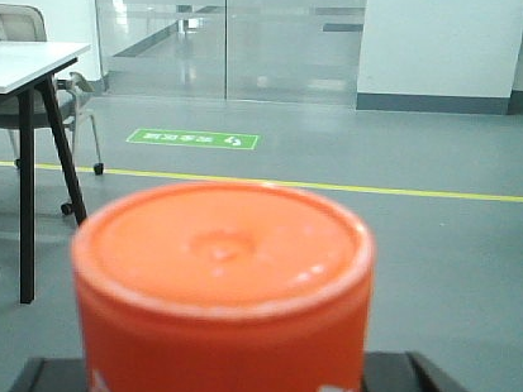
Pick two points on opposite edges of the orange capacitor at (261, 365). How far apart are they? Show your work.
Physical span ≈ 3.7 cm
Edges: (86, 365), (362, 365)
Span in the image = 362 − 86 = 276 px
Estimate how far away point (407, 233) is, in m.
2.498
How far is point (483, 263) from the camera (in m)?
2.273
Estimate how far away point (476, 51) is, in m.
3.866
